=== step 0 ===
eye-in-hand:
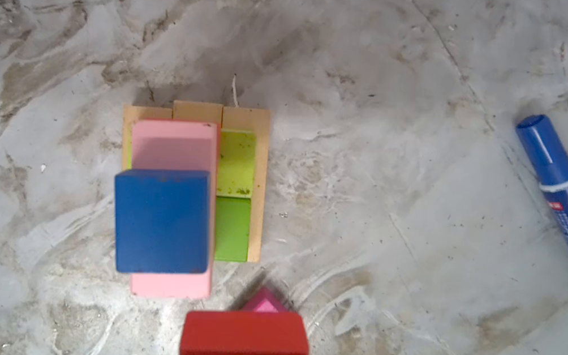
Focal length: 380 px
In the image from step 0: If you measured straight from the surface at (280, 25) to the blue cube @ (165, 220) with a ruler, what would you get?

Just about 0.125 metres.

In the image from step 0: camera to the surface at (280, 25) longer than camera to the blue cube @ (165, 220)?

yep

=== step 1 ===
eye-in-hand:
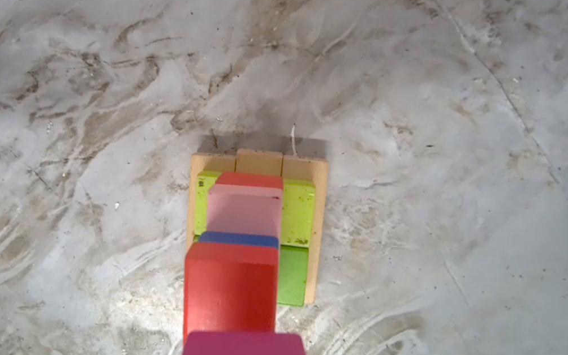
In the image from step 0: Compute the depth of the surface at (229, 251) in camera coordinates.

0.184 metres from the camera.

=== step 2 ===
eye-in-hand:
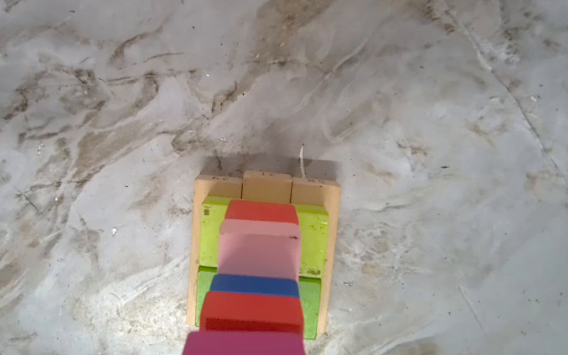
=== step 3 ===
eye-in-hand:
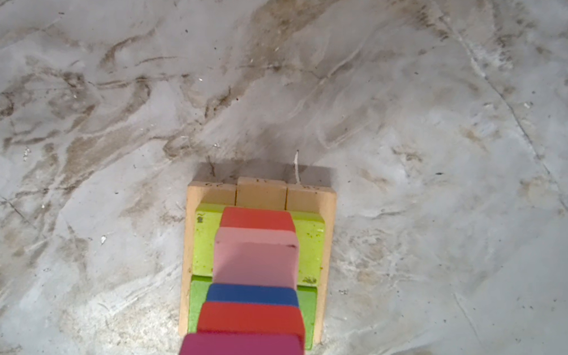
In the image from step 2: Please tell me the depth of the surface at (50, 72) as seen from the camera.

That's 0.192 metres.

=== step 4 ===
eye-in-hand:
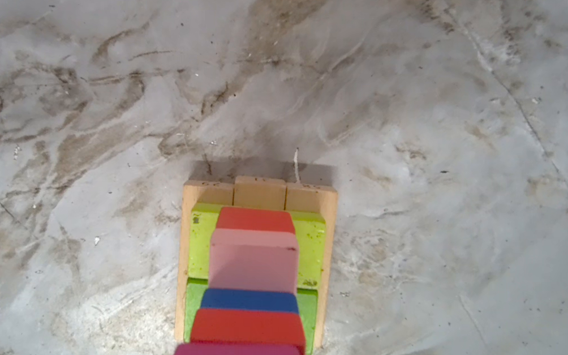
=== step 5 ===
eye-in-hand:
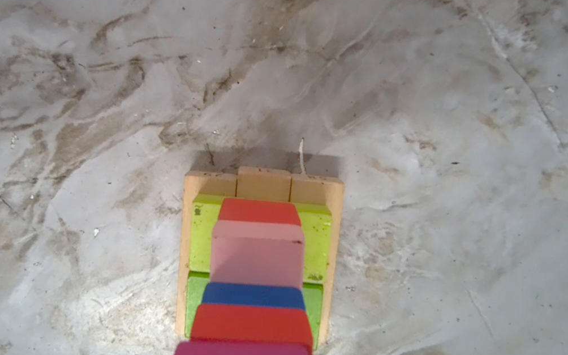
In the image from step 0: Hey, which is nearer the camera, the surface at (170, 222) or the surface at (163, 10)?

The surface at (170, 222) is the nearer one.

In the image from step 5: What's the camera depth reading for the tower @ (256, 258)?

Roughly 0.118 metres.

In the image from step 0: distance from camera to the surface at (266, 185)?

That's 0.212 metres.

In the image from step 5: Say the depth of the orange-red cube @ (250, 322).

The orange-red cube @ (250, 322) sits about 0.099 metres away.

